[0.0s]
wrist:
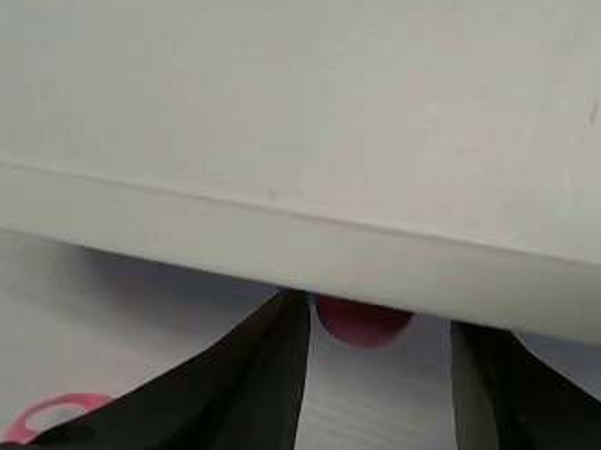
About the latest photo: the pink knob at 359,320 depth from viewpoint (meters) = 0.134
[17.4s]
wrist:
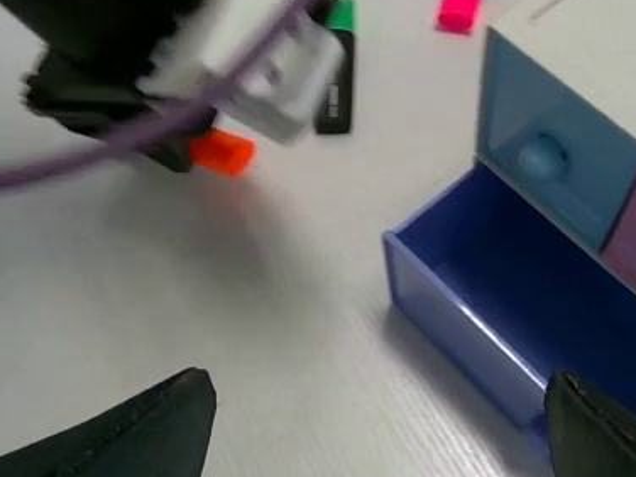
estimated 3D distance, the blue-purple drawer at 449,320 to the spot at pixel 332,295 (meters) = 0.090
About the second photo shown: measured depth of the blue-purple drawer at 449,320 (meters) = 0.304
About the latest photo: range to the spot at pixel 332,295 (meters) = 0.377
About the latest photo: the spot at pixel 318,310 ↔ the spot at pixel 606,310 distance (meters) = 0.160
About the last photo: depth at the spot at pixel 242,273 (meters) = 0.392
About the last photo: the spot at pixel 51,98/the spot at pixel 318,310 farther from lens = spot at pixel 318,310
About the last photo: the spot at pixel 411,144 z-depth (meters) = 0.421
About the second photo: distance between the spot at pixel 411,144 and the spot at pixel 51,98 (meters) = 0.203
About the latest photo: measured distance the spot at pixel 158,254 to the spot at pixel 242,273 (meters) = 0.053
